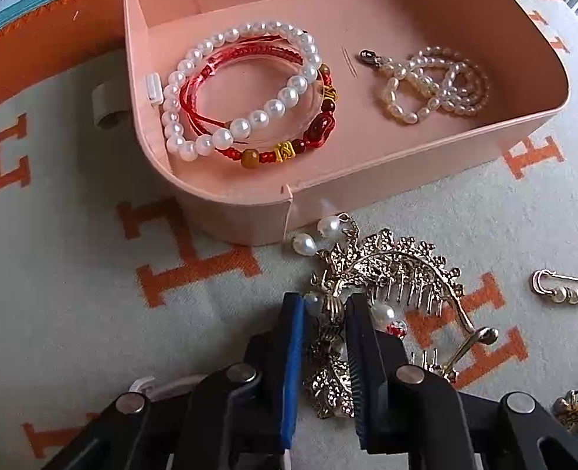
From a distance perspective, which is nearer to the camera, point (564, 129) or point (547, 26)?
point (564, 129)

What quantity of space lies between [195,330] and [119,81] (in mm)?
97

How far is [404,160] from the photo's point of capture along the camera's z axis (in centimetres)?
9.9

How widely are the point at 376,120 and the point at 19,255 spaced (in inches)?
6.76

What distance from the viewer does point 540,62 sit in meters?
0.12

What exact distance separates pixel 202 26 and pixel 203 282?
4.96 inches

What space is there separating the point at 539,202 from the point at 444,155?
82mm

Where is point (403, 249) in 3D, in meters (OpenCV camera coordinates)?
(0.045, 0.006, 0.137)

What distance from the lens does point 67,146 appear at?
0.462 feet

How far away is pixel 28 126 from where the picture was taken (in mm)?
142

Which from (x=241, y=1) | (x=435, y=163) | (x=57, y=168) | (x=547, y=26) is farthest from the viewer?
(x=547, y=26)

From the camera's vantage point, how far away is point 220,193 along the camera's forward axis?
5.37 inches

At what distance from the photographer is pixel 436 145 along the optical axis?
0.321 ft

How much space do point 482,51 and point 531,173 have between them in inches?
2.81

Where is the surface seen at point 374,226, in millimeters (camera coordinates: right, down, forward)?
(34, -3, 140)

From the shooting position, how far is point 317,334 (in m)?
0.13

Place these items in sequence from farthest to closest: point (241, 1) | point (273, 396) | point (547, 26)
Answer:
point (547, 26) > point (241, 1) > point (273, 396)

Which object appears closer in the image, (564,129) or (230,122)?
(230,122)

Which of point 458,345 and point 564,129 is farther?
point 564,129

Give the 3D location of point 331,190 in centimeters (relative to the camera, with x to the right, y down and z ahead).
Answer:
(1.2, -1.3, 10.3)

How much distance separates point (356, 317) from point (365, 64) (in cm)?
12.1

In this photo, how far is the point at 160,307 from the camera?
12.8cm

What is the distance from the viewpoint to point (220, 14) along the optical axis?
6.30 inches
